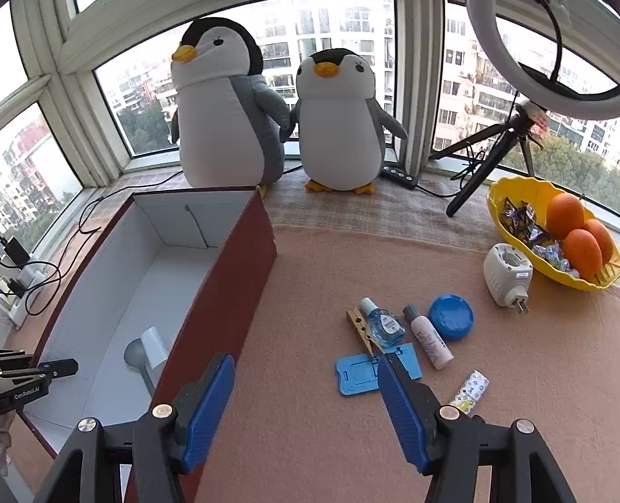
How far is the point at column 399, row 417 from me, looking through this camera? Round it. Its depth is about 0.08 metres.
How far is the point at column 254, row 97 from me, looking through this camera? Round it. Its depth is about 0.34 metres.
How far is the point at column 165, row 177 from me, looking through this camera? Round it. Its depth is about 0.53 metres.
